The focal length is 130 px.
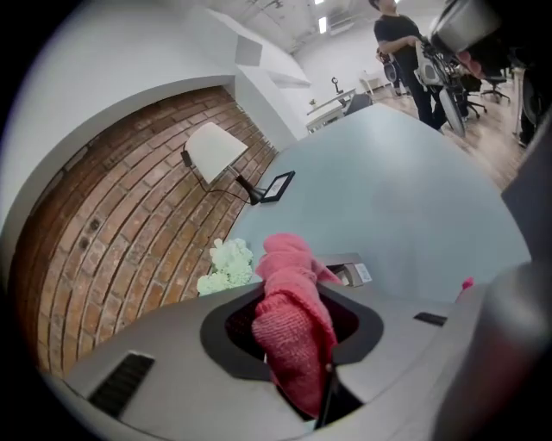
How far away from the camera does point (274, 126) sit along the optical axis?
2.694 ft

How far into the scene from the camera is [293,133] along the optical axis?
85.0 centimetres

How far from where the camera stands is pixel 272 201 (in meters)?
0.46

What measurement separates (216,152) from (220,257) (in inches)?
12.97

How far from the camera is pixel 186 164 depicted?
0.39 meters

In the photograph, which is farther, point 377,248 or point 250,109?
point 250,109

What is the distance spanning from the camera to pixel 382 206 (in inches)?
7.67

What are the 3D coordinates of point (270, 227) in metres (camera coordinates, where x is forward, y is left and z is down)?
(0.371, 0.034, 0.031)

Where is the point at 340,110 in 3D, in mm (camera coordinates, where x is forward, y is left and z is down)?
(924, -526, -971)

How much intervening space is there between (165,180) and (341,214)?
0.59 meters

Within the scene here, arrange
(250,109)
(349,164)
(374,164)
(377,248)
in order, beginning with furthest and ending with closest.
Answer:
(250,109)
(349,164)
(374,164)
(377,248)

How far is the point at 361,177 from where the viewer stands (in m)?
0.27

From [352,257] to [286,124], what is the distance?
963 millimetres

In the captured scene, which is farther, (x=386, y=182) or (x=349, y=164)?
(x=349, y=164)

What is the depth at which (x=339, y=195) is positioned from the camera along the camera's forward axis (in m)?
0.28

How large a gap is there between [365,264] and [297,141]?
893 mm

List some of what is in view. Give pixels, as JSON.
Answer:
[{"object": "bunched pink knitted cloth", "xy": [293, 318]}]

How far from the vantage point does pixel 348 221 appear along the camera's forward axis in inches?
8.85
